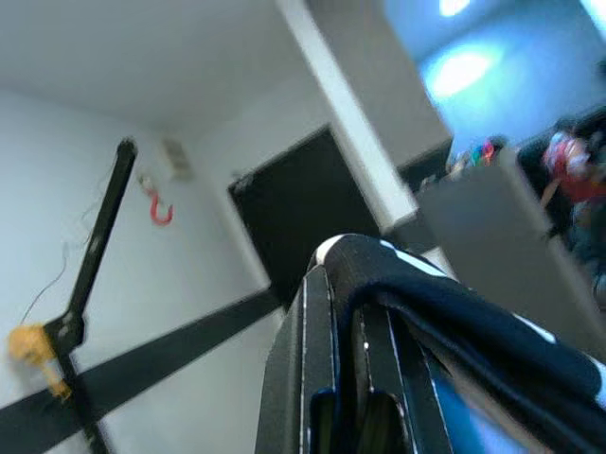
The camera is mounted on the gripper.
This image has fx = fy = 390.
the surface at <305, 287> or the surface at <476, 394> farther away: the surface at <305, 287>
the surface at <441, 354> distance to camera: 3 inches
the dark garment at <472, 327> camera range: 3 inches
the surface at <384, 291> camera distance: 3 inches
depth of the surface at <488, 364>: 3 inches
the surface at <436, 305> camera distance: 3 inches
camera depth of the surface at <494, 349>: 3 inches
